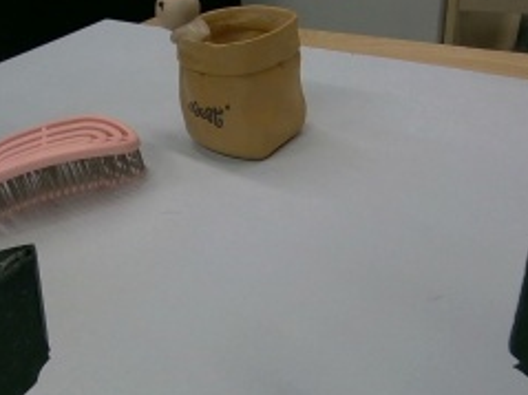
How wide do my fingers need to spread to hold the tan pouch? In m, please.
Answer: Around 0.077 m.
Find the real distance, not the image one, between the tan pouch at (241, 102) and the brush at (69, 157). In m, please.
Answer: Around 0.110 m.
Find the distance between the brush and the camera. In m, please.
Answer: Around 0.292 m.
